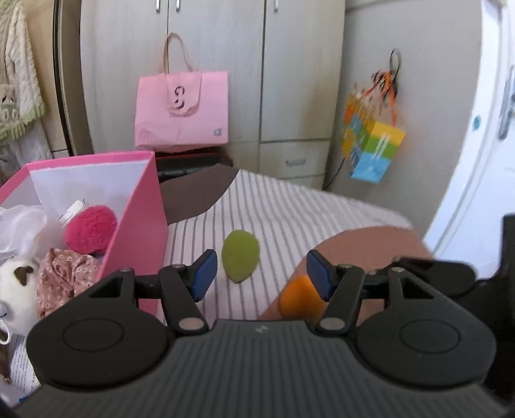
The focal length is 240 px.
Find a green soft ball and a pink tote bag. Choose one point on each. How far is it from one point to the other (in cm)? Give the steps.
Green soft ball: pixel (240, 251), depth ≈ 23.0 cm
Pink tote bag: pixel (181, 109), depth ≈ 71.1 cm
Difference across the image ≈ 41.2 cm
Depth difference = 71.1 - 23.0 = 48.1 cm
Total distance = √(difference across the image² + depth difference²) = √(41.2² + 48.1²) = 63.3 cm
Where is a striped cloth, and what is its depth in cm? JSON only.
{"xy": [290, 218], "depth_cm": 33.7}
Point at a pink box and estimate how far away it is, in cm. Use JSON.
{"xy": [118, 180], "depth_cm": 23.8}
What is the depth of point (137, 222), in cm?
17.4
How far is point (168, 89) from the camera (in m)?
0.695
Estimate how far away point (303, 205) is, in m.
0.367
